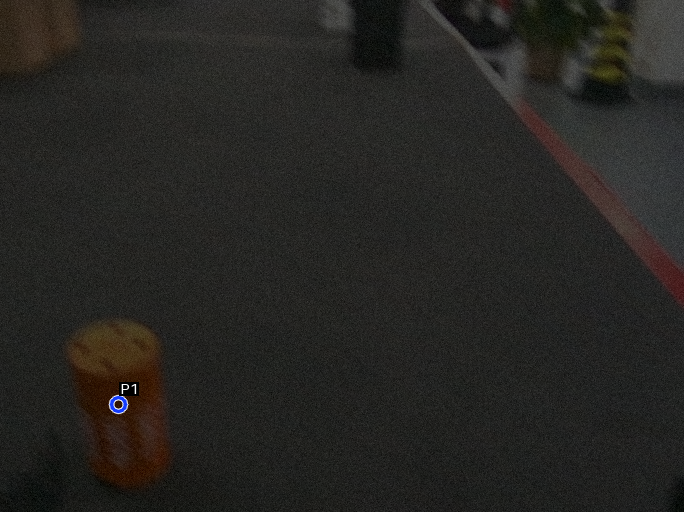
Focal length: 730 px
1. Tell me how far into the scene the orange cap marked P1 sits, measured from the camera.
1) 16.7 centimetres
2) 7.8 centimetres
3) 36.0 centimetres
3
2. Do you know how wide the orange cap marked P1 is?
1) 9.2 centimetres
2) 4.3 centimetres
2
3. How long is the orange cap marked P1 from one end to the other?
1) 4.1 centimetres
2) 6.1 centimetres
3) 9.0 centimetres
3
